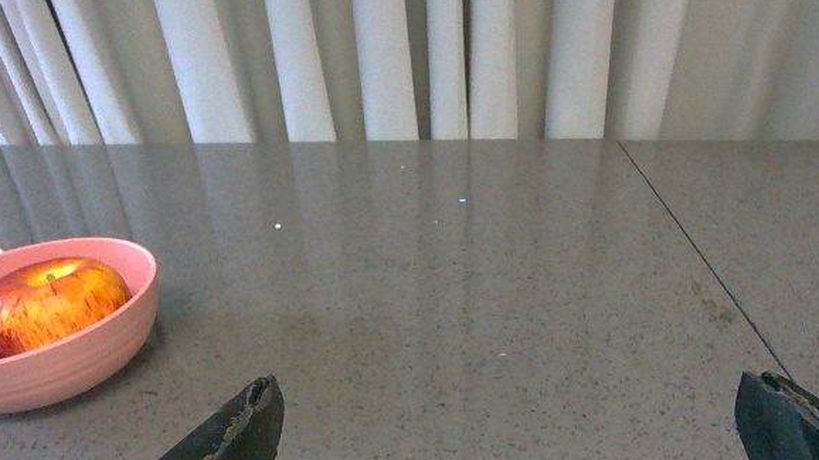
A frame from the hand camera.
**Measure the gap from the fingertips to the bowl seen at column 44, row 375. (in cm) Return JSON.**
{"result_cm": 25.3}

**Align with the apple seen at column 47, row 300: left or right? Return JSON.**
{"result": "left"}

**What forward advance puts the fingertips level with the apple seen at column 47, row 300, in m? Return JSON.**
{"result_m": 0.161}

